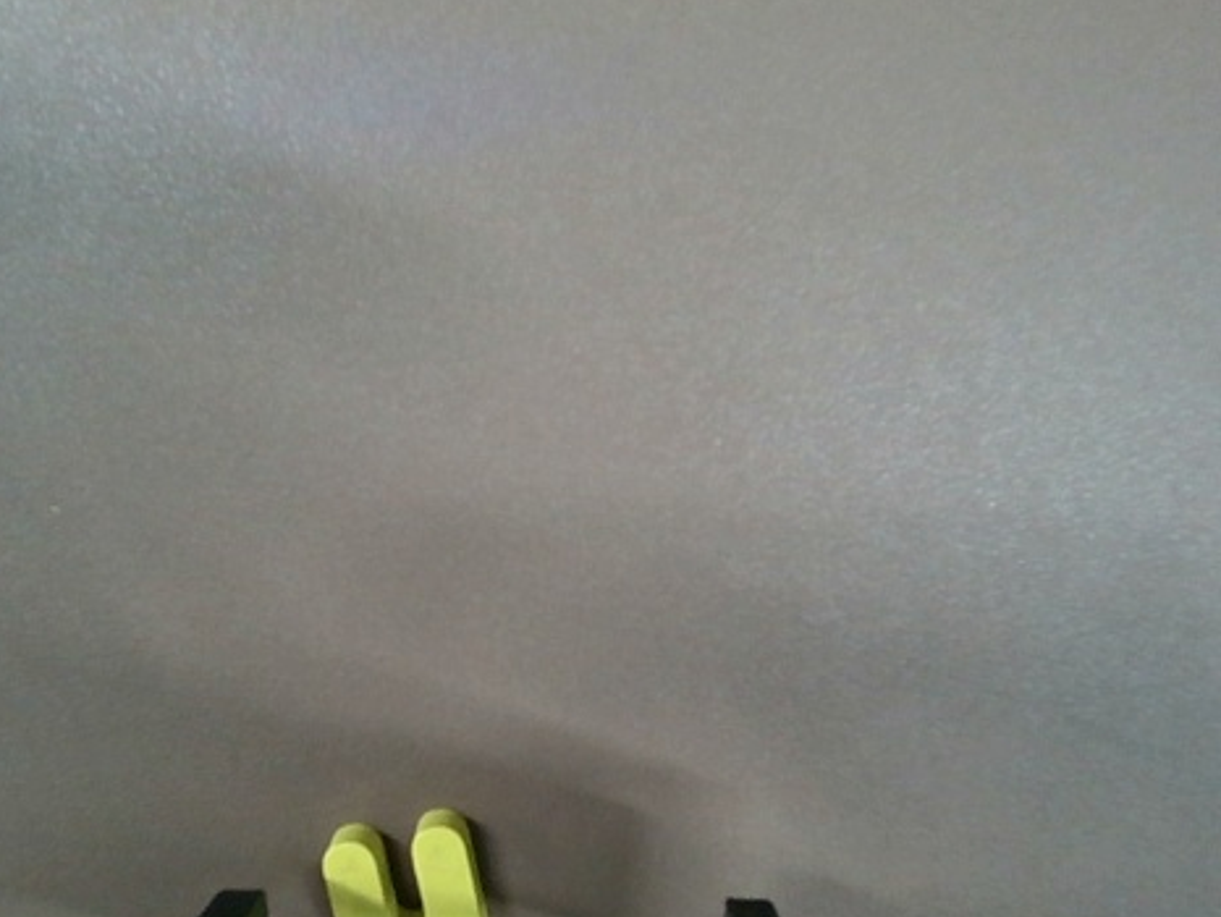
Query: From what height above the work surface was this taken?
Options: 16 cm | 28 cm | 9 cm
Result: 16 cm
